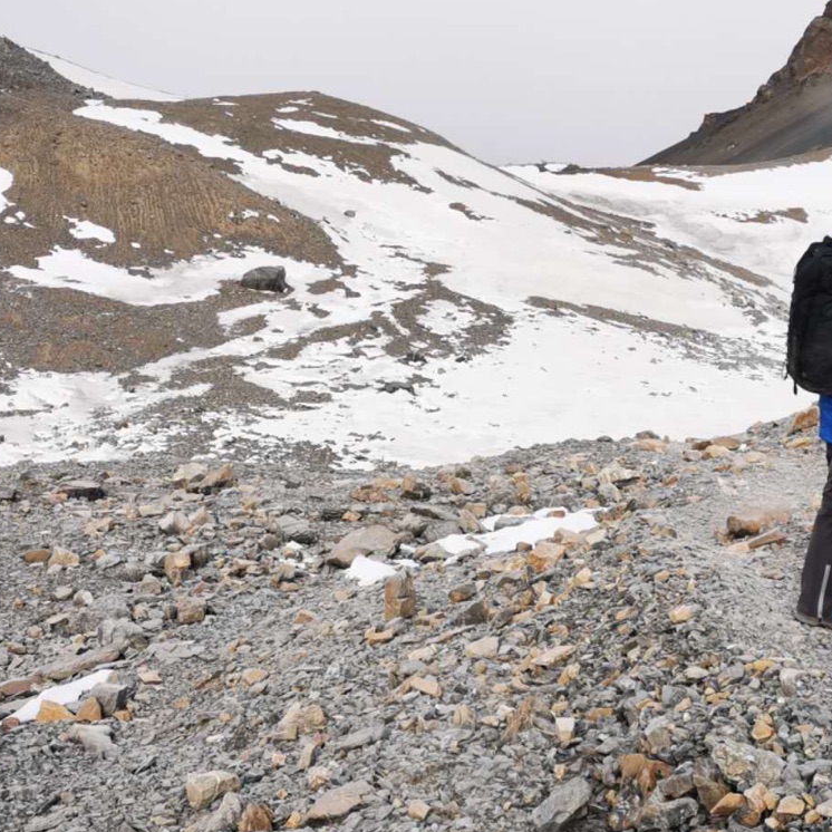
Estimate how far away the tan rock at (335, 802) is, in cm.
489.1
